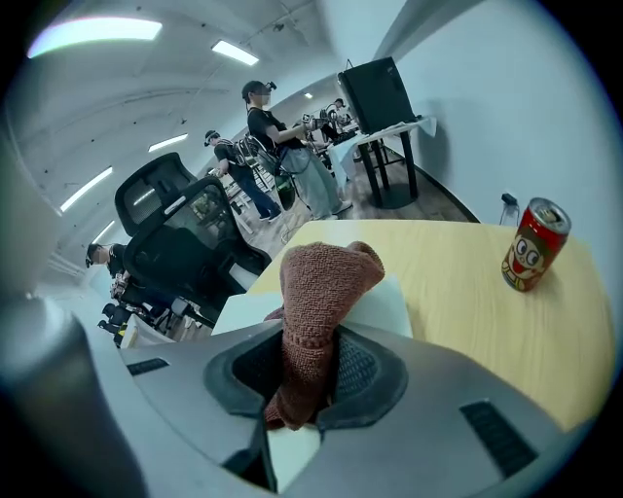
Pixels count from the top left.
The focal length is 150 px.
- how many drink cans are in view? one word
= One
- am i right that the cloth near 316,287 is further from camera than the spot near 384,302
Reply YES or NO.
= NO
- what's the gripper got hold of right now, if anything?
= It's holding a brown, towel-like cloth between its jaws.
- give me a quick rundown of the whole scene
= A gripper is working over a light wood table in a bright white room with strip lights on the ceiling. A black mesh office chair stands to the left, and several people wearing dark caps or headgear are in the background. There's also a large black box-shaped object on a table by the wall.
